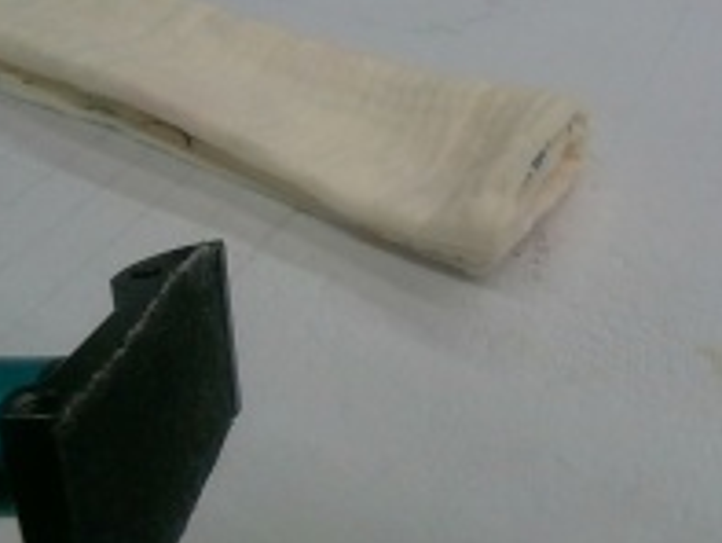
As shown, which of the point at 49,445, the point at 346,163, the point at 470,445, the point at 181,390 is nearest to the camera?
the point at 49,445

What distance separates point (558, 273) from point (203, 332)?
0.141 metres

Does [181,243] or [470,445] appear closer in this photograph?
[470,445]

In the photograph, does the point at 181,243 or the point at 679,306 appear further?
the point at 181,243

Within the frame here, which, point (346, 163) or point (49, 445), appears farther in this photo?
point (346, 163)

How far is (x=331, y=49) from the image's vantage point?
27.6cm

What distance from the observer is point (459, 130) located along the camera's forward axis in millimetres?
238

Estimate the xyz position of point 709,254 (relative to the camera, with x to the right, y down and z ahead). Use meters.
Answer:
(0.100, -0.005, 0.219)

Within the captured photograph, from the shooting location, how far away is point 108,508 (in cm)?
7.4

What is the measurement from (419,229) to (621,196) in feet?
0.235

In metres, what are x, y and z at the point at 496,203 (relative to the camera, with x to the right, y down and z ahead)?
(0.035, -0.017, 0.199)

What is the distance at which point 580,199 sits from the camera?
238 mm

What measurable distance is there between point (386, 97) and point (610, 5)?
129mm

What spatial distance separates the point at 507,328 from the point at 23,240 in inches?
5.54

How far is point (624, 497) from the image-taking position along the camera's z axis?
0.558ft

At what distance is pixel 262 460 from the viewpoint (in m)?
0.183

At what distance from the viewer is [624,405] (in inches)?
7.34

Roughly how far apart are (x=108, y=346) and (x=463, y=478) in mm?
115

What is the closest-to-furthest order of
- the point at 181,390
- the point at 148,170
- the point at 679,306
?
the point at 181,390, the point at 679,306, the point at 148,170

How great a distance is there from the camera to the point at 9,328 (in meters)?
0.216

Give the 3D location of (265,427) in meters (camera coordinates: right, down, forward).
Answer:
(-0.021, 0.036, 0.189)

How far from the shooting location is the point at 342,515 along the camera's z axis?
0.565 ft

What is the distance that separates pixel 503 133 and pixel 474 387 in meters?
0.075
